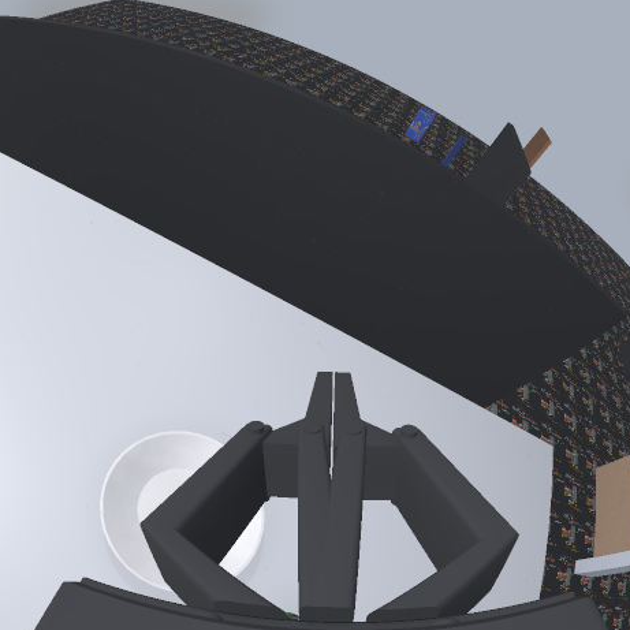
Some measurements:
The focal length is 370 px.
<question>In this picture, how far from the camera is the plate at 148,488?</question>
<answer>Approximately 32.9 centimetres.</answer>
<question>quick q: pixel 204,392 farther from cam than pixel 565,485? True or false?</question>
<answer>False.</answer>
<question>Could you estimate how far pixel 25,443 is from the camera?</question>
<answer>Approximately 30.2 centimetres.</answer>
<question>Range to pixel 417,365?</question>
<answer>Approximately 83.9 centimetres.</answer>
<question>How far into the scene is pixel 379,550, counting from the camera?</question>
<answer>Approximately 37.2 centimetres.</answer>
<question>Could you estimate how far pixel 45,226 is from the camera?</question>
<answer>Approximately 45.6 centimetres.</answer>
